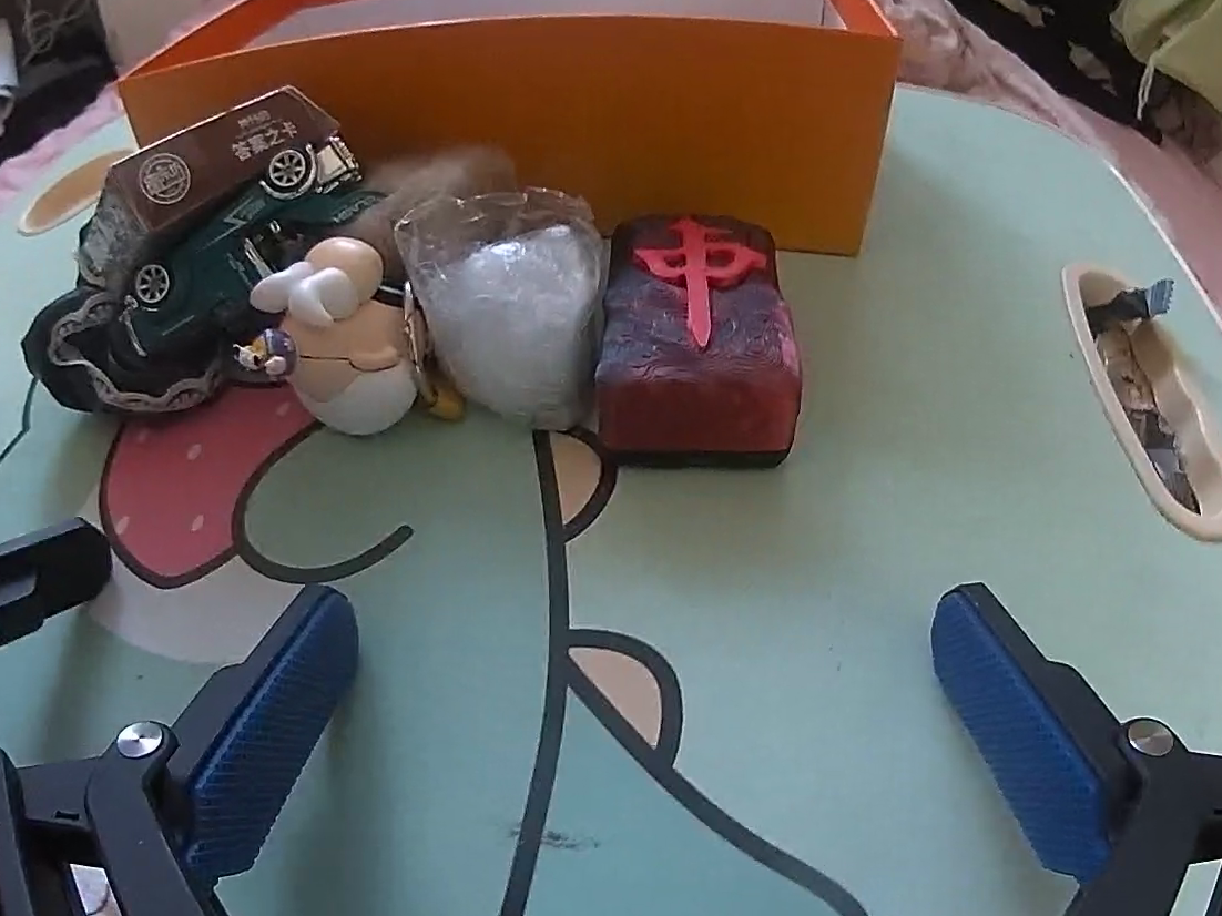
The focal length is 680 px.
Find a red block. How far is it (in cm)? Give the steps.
Pixel: (699, 365)
Opposite edges: (603, 339), (796, 342)
Span in the image = sqrt((796 - 603)^2 + (342 - 339)^2) = 193 px
Real span: about 3.6 cm
Distance = focal length * real span / span in the image = 680 * 3.6 / 193 = 12.7 cm
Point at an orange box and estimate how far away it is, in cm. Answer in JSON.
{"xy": [643, 74], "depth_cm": 15.6}
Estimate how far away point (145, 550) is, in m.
0.119
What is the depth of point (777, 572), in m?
0.121
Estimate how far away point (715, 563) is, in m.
0.123
